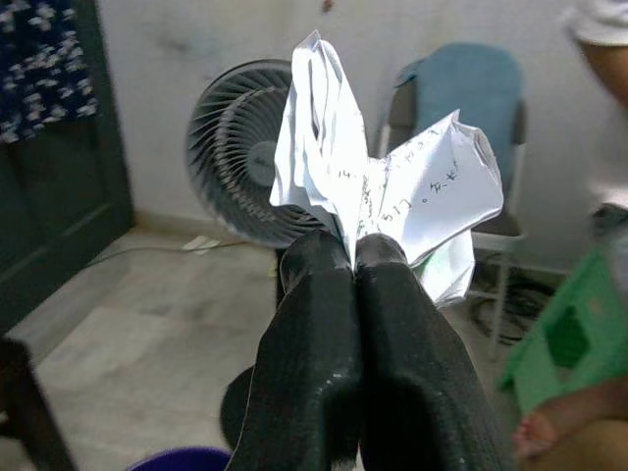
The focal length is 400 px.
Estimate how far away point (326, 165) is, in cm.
9.9
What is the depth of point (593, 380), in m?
0.822
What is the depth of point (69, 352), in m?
0.998
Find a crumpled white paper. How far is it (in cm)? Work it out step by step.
Position in the image: (377, 182)
Endpoints: (282, 120), (474, 225)
Apparent size = √((474 − 282)² + (225 − 120)²) = 219 px
Real size ≈ 6.2 cm
Depth = focal length × real size ÷ apparent size = 400 × 6.2 ÷ 219 = 11.3 cm
